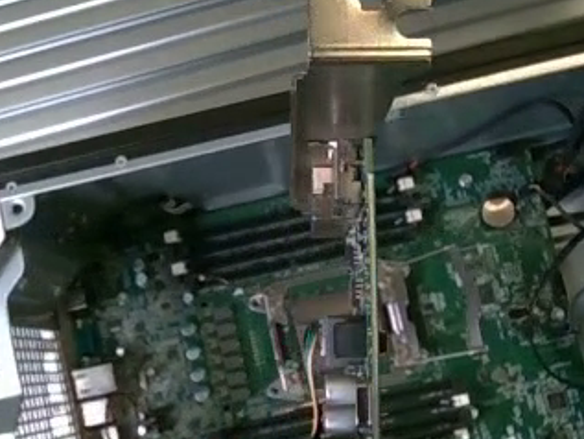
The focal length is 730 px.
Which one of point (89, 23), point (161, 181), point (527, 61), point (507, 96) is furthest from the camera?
point (89, 23)

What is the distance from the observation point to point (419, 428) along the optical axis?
0.430 meters

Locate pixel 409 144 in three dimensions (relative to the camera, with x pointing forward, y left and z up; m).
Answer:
(0.418, -0.067, 0.041)

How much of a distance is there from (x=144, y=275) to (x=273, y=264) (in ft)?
0.267

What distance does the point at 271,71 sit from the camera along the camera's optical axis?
1.662ft

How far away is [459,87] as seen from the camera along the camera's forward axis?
0.319 metres

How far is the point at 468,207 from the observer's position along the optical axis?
459 millimetres

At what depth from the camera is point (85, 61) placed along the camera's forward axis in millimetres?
513

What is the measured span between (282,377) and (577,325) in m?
0.186

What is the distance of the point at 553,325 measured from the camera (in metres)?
0.442

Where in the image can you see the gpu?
[367,318]

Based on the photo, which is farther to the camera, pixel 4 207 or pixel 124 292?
pixel 124 292

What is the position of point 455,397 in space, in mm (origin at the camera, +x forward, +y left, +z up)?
(420, -97, -105)

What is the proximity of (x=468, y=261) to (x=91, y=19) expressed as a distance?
306 mm

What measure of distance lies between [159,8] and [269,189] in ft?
0.527

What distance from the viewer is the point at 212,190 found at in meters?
0.445

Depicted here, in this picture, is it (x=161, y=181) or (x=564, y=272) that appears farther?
(x=564, y=272)

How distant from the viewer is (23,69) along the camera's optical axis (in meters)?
0.514
